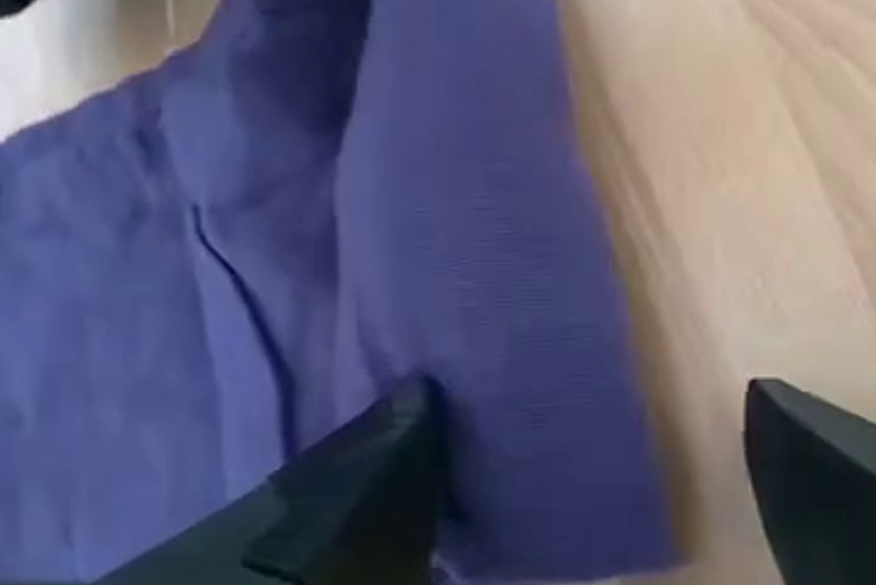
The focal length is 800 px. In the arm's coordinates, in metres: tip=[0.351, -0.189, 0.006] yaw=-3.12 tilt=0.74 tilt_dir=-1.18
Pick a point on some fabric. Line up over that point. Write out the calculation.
Fabric: at (294, 226)
Going straight down, the gripper lands at: (595, 430)
Offset right in the image ~ -0.056 m
Offset up in the image ~ 0.040 m
Image right, in the arm's axes = (cos(yaw), sin(yaw)) = (cos(-3.12), sin(-3.12)) = (-1.000, -0.022)
Image up, in the arm's axes = (-sin(yaw), cos(yaw)) = (0.022, -1.000)
Move = offset right * image right + offset up * image up = -0.056 * (-1.000, -0.022) + 0.040 * (0.022, -1.000) = (0.057, -0.039) m
Goal = tip + move = (0.351, -0.189) + (0.057, -0.039) = (0.408, -0.228) m
Distance to move = sqrt(0.057**2 + (-0.039)**2) = 0.069 m
Lined up before moving (within 0.02 m)? 0.069 >= 0.02, so no
